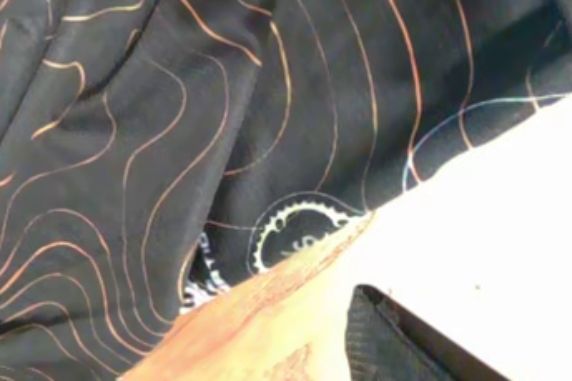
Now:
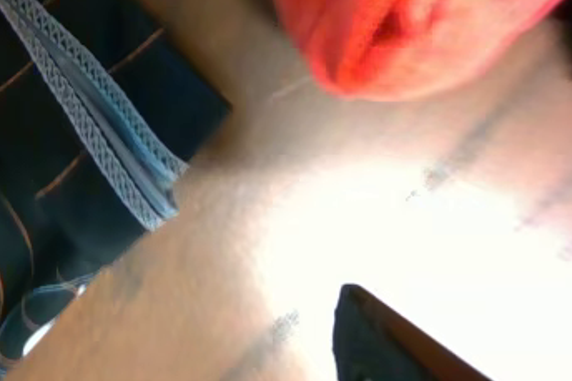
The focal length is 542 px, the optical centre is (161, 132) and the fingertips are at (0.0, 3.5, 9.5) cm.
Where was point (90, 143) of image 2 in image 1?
out of view
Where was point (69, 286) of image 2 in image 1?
[530, 104]
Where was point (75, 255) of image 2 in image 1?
[559, 59]
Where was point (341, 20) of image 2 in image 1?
out of view
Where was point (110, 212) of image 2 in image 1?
out of view
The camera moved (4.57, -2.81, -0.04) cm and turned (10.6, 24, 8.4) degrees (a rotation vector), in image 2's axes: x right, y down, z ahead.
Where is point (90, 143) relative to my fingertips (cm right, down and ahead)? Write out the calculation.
Match in image 1: out of view, so can't triangulate
Depth by eye ≈ 11.8 cm
Right of the camera = (x - centre x) * depth / focal length = (90 - 161) * 11.8 / 542 = -1.5 cm
Down from the camera = (y - centre y) * depth / focal length = (143 - 132) * 11.8 / 542 = 0.2 cm
Offset = (right, down, depth) - fingertips = (-1.5, 0.2, 11.8) - (0.0, 3.5, 9.5) = (-1.5, -3.3, 2.3) cm
Is that point where the fingertips would close? no
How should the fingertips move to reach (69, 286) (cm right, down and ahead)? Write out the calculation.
Match in image 1: (530, 104)
Lens distortion: small
Without the rotation = (530, 104) rotated by (-10.6, -24, -8.4) degrees = (260, 172)
Shift in x = 260 - 69 = 191 px
Pixels from centre = 260 - 161 = 99 px
Depth = (focal length * move right - pixels from centre * move ahead) / shift = (542 * 4.57 - 99 * (-0.04)) / 191 = (2476.94 - (-3.96)) / 191 = 2480.9 / 191 = 13.0 cm
Right of the camera = (x - centre x) * depth / focal length = (69 - 161) * 13.0 / 542 = -2.2 cm
Down from the camera = (y - centre y) * depth / focal length = (286 - 132) * 13.0 / 542 = 3.7 cm
Offset = (right, down, depth) - fingertips = (-2.2, 3.7, 13.0) - (0.0, 3.5, 9.5) = (-2.2, 0.2, 3.5) cm
Is that point where the fingertips would close? no
